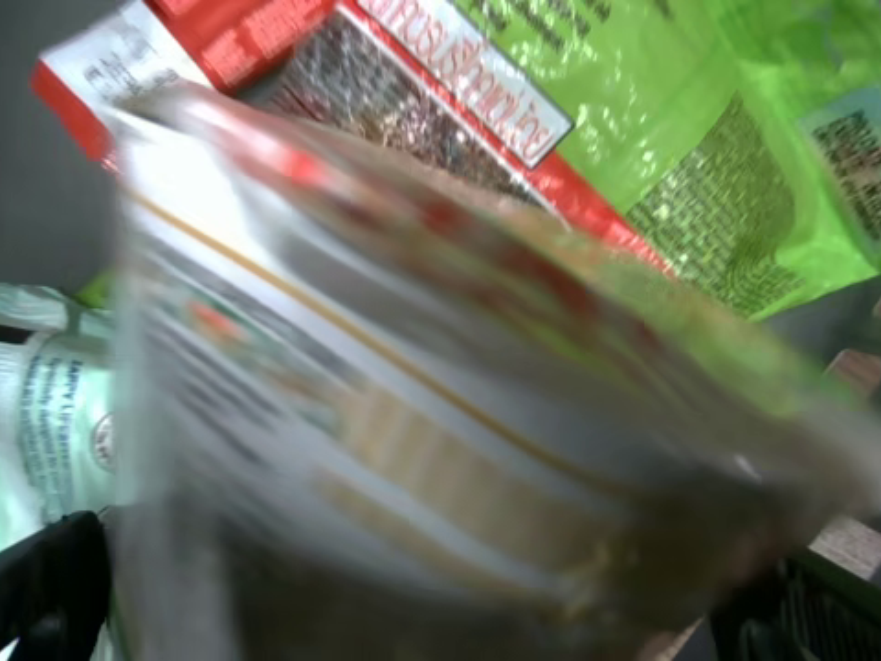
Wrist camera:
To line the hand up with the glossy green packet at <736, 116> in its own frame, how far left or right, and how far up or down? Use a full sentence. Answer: The sideways and vertical offset from the gripper's axis to the glossy green packet at <736, 116> is 6.8 cm right and 5.9 cm up.
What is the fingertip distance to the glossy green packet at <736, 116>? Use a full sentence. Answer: The glossy green packet at <736, 116> sits 10.6 cm from the gripper's fingertips.
